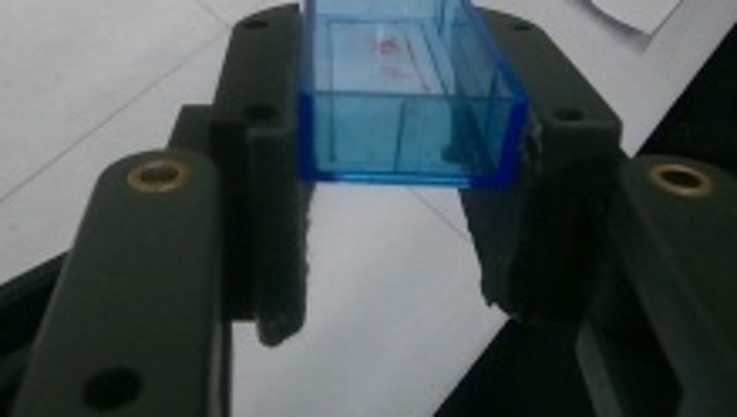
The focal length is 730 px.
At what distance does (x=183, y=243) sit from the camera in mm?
70

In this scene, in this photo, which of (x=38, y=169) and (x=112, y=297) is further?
(x=38, y=169)

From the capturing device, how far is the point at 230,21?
0.200 meters

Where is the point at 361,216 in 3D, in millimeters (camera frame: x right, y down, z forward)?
(-2, 2, 187)

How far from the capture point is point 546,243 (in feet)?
0.305

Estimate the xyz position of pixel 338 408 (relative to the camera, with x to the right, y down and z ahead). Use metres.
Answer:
(-0.007, 0.045, 0.168)

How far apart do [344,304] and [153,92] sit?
0.074 metres

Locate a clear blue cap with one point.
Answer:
(392, 72)

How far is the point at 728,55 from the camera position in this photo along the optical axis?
0.826 ft

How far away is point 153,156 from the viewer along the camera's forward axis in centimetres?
8.2

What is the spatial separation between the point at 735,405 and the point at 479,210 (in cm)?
5.0

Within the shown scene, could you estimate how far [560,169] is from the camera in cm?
8.8

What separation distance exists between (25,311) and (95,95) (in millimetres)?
119

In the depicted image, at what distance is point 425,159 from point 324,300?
89mm

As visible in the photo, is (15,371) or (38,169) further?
(38,169)

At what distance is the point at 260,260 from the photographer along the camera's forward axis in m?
0.090

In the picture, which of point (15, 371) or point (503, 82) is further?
point (503, 82)

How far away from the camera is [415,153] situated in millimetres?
93
